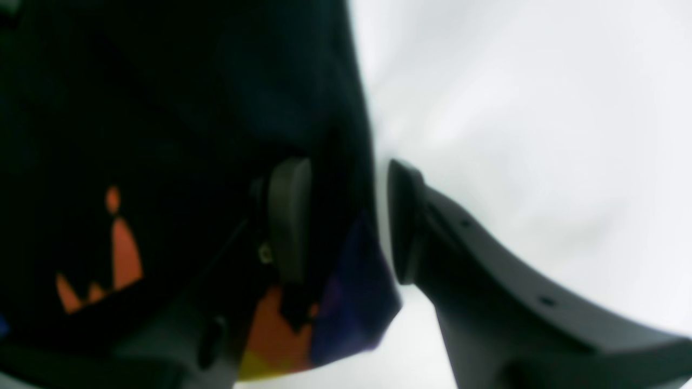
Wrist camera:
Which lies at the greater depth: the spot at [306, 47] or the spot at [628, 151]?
The spot at [628, 151]
